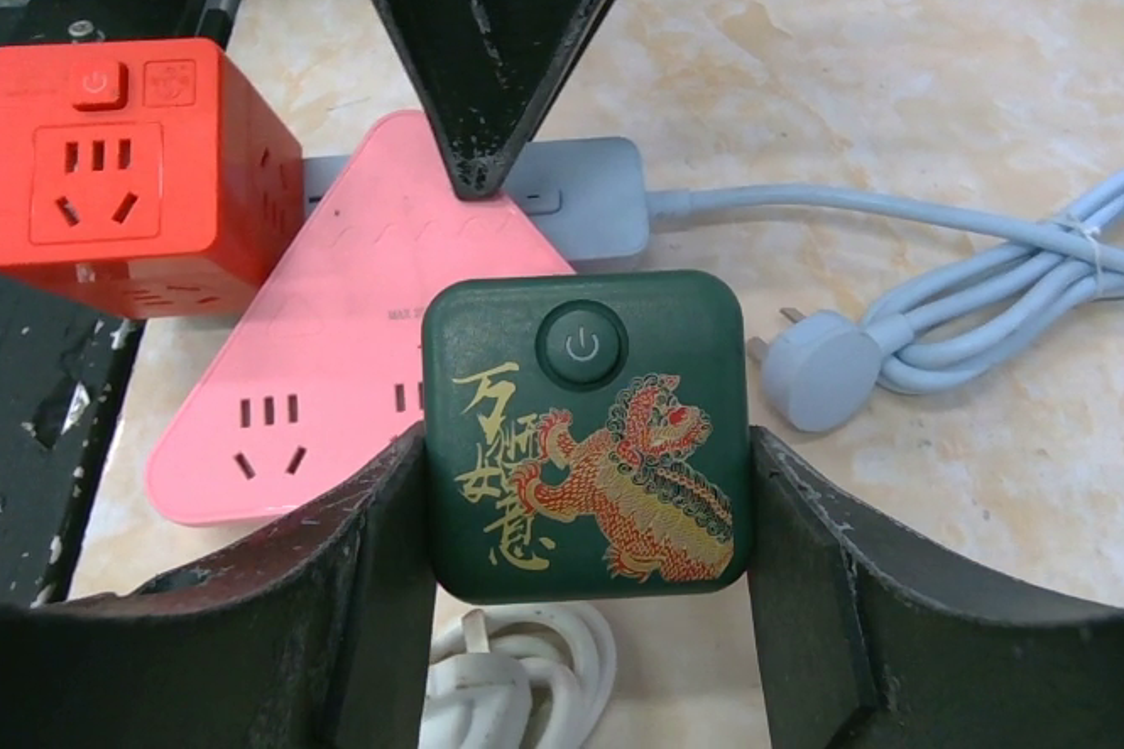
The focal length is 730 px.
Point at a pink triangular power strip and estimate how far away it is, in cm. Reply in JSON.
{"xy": [305, 401], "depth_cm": 20.0}
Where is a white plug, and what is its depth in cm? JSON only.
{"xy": [822, 360], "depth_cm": 22.2}
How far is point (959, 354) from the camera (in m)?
0.232
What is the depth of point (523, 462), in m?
0.122
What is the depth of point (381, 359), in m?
0.203
